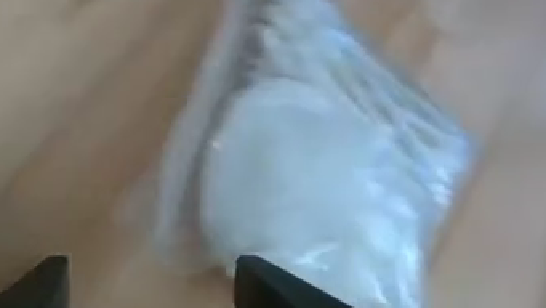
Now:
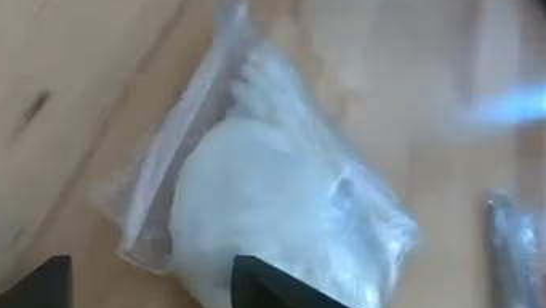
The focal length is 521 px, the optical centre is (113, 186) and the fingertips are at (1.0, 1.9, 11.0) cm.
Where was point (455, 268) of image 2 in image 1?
[532, 246]
